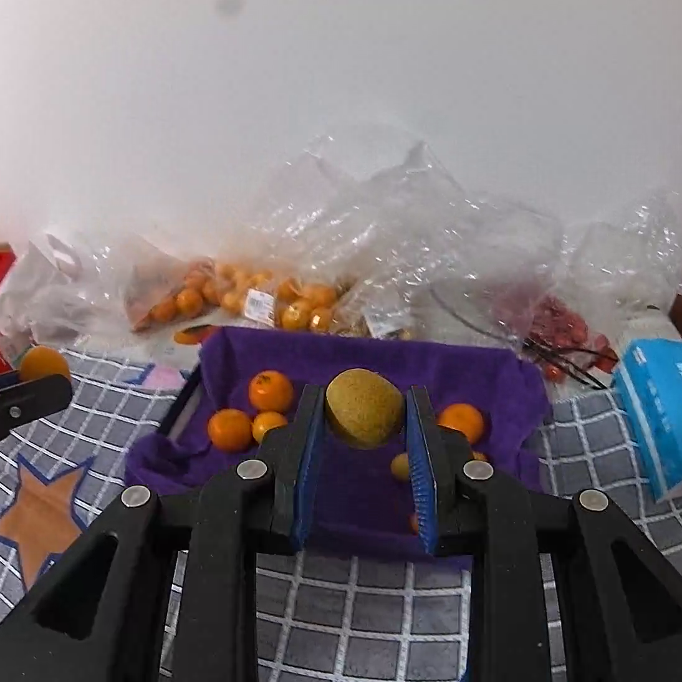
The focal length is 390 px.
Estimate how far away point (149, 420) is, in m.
0.350
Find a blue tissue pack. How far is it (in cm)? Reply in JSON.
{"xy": [677, 425], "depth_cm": 23.2}
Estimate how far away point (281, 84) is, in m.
0.409
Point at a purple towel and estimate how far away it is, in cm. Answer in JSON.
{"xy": [363, 509], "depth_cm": 27.7}
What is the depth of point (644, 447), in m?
0.265
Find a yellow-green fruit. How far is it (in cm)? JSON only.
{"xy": [363, 403], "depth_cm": 10.9}
